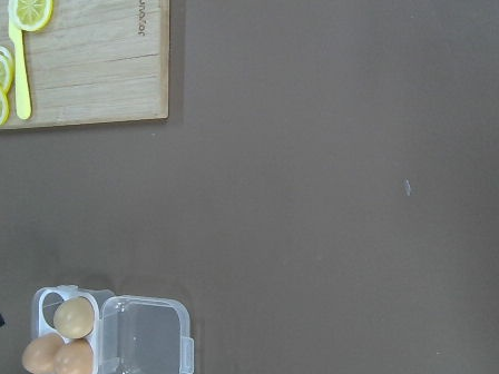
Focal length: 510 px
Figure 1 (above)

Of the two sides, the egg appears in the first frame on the left.
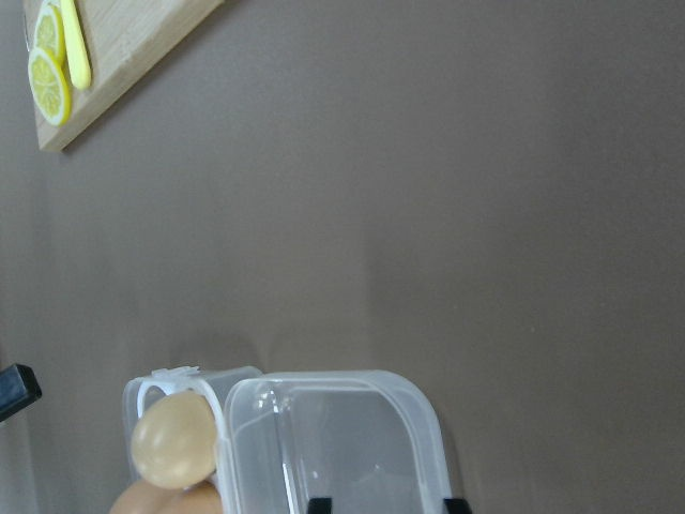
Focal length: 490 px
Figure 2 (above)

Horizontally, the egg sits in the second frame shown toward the left.
